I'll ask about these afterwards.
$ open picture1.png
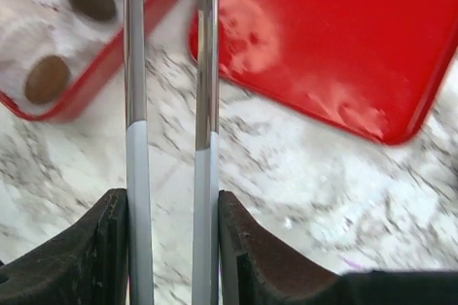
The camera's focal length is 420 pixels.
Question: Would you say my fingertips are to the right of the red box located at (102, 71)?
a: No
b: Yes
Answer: b

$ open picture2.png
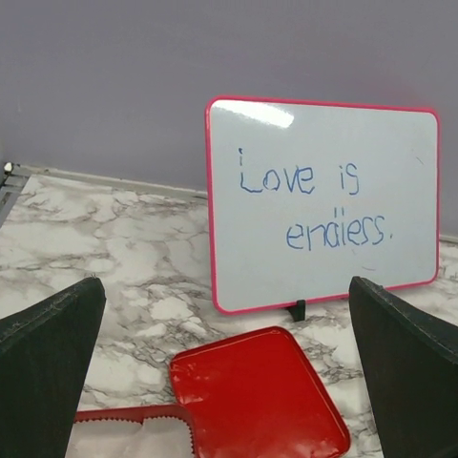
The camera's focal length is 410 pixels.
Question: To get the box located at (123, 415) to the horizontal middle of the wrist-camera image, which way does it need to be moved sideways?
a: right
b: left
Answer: a

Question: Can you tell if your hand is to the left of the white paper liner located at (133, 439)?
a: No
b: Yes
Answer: a

